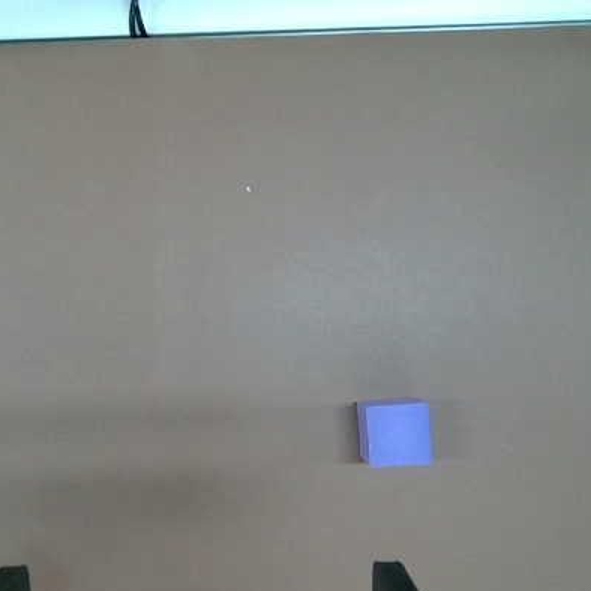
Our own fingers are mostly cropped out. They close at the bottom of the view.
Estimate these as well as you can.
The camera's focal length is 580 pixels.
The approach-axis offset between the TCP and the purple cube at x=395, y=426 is 38.9 centimetres.
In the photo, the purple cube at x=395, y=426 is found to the right of the gripper.
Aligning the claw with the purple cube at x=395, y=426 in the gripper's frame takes 16.3 centimetres to the right and 4.8 centimetres down.
